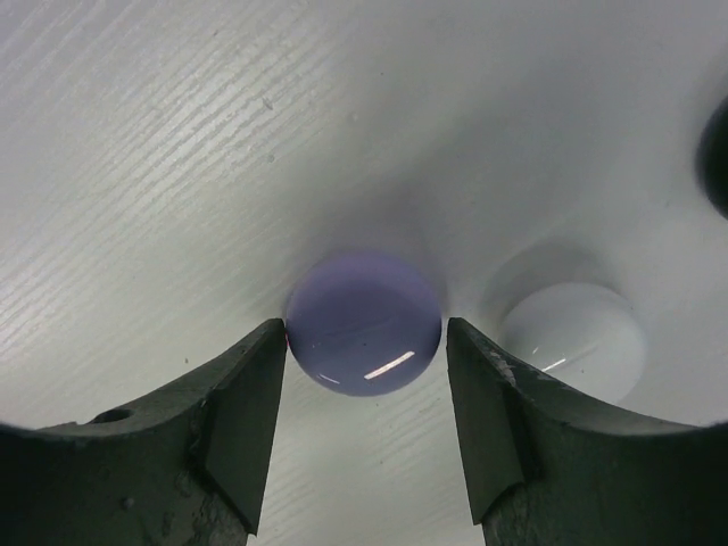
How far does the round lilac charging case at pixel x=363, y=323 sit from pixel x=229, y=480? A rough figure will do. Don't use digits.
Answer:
Six centimetres.
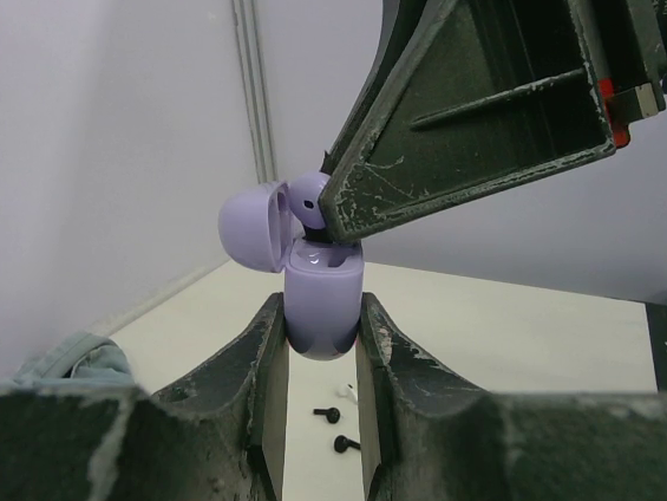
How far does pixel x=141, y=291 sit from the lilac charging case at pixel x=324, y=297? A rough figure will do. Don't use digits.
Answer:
Seventy-one centimetres.
